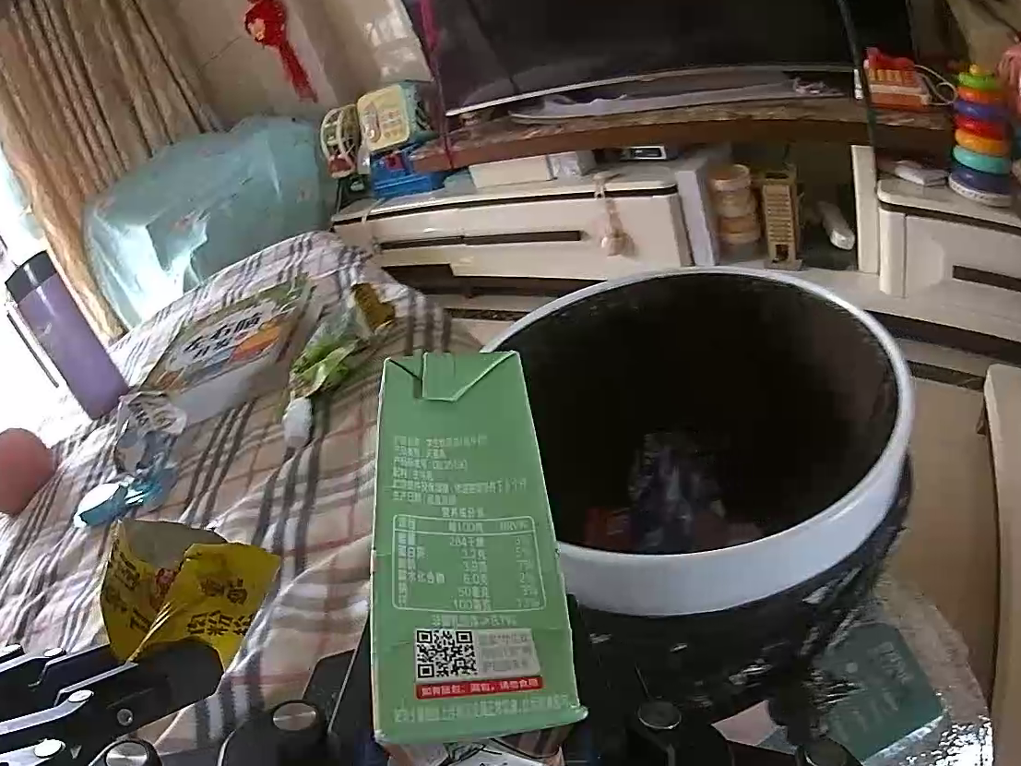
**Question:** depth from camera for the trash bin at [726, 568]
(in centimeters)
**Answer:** ~14.9 centimetres

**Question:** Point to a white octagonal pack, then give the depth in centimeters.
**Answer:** I can't answer that: there isn't a white octagonal pack in the photo.

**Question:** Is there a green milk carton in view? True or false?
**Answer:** true

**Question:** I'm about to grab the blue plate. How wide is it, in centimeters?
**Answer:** I can't see the blue plate here.

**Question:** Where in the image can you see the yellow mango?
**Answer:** I don't see a yellow mango.

